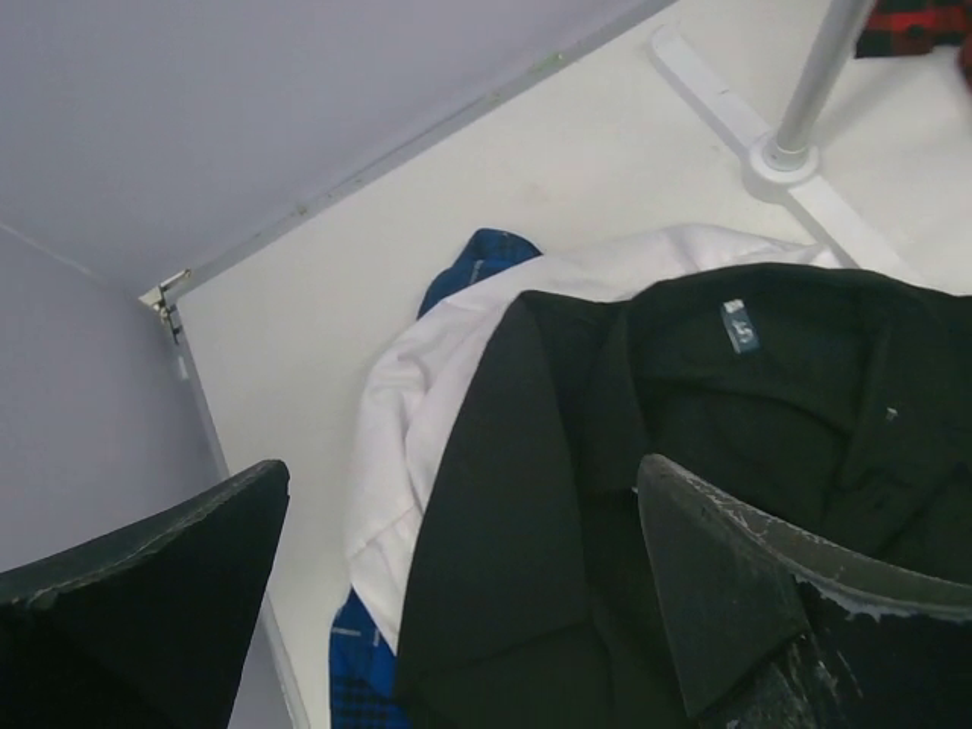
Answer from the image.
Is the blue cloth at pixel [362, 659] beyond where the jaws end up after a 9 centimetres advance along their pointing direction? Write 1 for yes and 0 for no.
0
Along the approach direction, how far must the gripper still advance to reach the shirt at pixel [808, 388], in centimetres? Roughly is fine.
17 centimetres
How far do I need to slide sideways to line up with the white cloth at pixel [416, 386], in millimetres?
47 millimetres left
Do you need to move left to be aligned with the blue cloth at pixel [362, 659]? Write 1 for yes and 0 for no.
1
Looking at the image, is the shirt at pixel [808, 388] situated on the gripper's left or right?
right
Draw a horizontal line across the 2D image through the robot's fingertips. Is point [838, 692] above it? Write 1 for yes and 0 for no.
0
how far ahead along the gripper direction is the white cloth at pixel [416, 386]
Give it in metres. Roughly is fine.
0.21 metres
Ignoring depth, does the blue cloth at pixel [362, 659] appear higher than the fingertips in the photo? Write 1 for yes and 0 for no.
0
